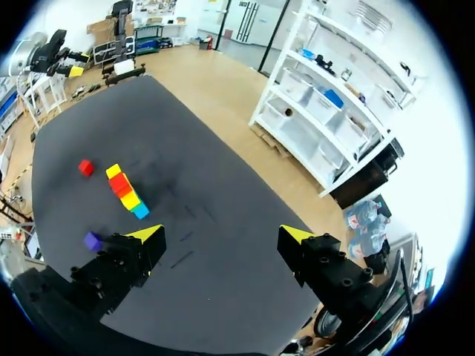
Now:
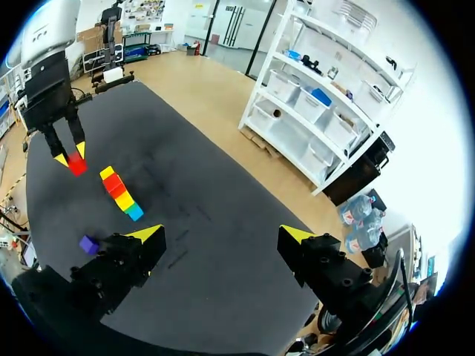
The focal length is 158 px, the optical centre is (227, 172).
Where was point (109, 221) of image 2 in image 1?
[114, 219]
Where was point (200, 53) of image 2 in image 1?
[213, 48]
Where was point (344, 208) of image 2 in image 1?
[350, 211]
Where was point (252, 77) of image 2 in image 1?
[265, 74]
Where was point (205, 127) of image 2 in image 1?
[215, 123]
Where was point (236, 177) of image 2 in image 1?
[244, 179]
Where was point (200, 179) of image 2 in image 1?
[207, 179]
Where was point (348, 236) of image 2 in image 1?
[352, 240]
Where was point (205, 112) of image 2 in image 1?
[216, 107]
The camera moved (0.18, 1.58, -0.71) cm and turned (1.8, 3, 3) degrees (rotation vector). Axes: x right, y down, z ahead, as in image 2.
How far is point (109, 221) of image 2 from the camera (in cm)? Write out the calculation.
Same point in image 1: (114, 219)
Lens distortion: too large to triangulate
Depth ≈ 27.2 cm
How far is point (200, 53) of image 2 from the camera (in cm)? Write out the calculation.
Same point in image 1: (213, 48)
Lens distortion: too large to triangulate
Depth ≈ 309.2 cm
